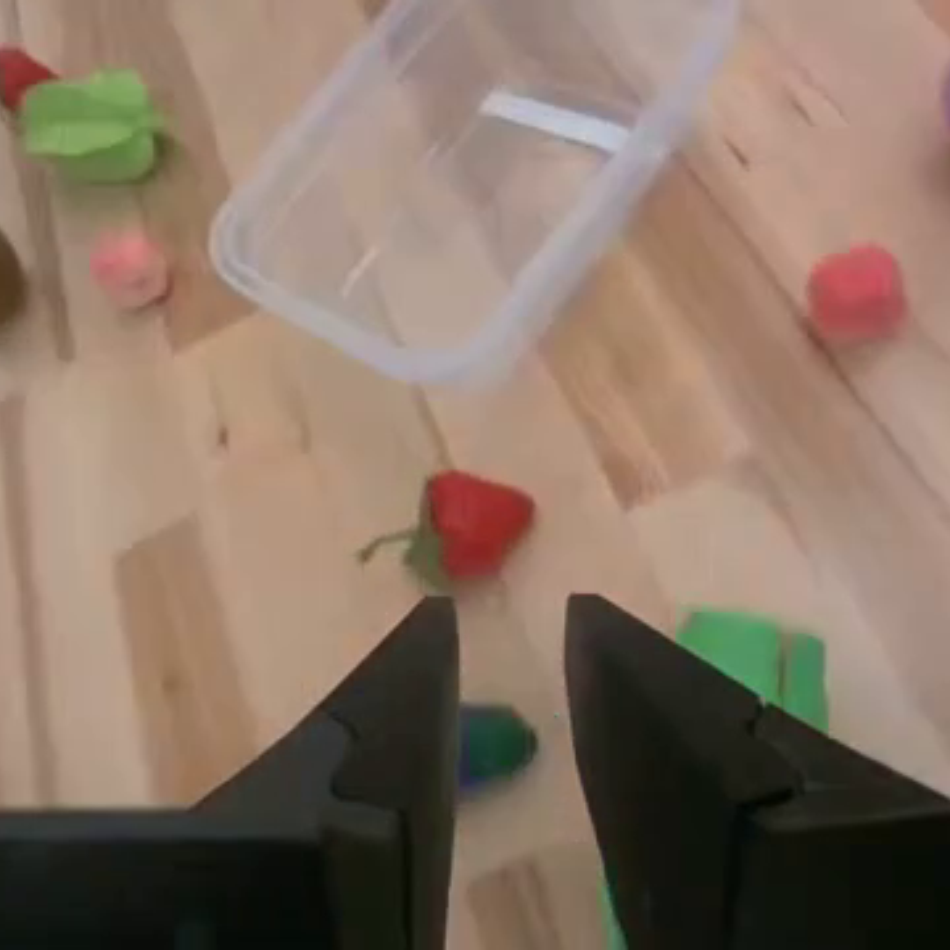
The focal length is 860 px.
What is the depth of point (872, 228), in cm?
27.8
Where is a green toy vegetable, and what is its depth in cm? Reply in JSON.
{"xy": [96, 122], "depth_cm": 37.9}
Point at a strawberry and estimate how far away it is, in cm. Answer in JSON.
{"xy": [476, 513], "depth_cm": 26.4}
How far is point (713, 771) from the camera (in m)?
0.066
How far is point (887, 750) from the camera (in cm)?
22.0
